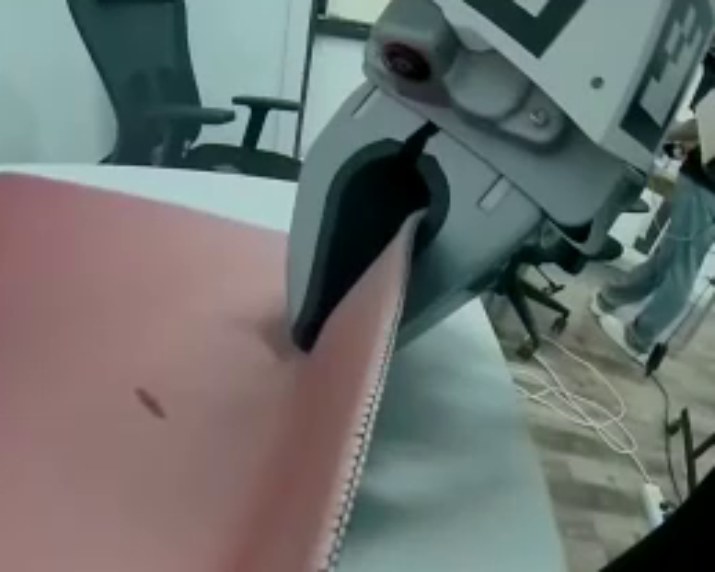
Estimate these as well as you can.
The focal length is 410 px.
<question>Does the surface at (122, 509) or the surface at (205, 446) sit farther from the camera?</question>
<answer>The surface at (205, 446)</answer>
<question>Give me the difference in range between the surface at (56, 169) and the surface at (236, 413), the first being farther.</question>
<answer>17.6 cm</answer>
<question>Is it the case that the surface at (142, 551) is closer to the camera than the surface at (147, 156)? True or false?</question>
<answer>True</answer>
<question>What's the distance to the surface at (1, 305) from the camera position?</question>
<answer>17.4 cm</answer>
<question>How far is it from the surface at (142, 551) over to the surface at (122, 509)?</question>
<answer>1.7 cm</answer>
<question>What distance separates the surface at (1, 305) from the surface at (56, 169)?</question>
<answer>22.4 cm</answer>
